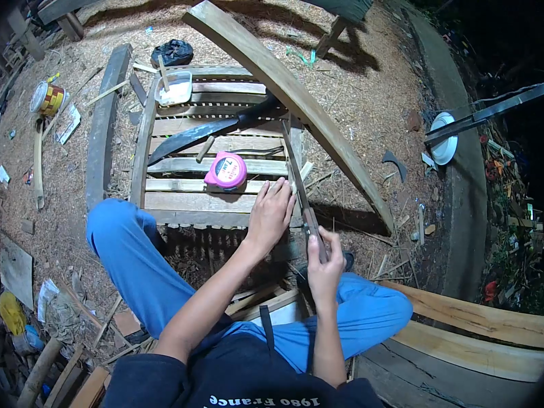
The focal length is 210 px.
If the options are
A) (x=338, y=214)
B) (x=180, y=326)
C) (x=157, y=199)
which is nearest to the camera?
(x=180, y=326)

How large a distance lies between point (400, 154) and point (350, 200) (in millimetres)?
512

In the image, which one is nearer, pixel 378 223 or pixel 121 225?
pixel 121 225

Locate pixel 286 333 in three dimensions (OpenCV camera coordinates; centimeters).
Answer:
(4.0, 32.7, 45.5)

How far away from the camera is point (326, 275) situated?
0.35 m

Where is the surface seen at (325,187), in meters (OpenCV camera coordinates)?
(0.242, -0.075, 0.932)

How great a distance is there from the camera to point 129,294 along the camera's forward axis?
0.28 meters

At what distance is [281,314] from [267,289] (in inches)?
6.05

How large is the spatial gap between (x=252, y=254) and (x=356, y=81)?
1256mm

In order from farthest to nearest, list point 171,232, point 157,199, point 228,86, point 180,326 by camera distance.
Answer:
point 171,232, point 228,86, point 157,199, point 180,326

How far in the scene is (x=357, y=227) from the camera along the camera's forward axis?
0.95m

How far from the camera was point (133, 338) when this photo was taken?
61.2 centimetres

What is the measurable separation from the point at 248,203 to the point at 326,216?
1.749 ft

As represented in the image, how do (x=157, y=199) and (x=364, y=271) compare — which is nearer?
(x=157, y=199)

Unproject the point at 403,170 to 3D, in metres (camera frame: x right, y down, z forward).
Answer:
(0.791, -0.205, 1.074)

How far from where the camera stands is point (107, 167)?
0.68 metres

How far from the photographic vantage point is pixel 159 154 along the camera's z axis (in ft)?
1.40

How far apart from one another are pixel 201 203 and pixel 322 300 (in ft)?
1.05

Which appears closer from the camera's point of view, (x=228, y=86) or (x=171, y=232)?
(x=228, y=86)

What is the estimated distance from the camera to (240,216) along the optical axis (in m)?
0.43

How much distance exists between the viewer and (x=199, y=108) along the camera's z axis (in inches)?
18.09

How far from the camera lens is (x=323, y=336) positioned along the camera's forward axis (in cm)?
33.8

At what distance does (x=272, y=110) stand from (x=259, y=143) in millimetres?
100
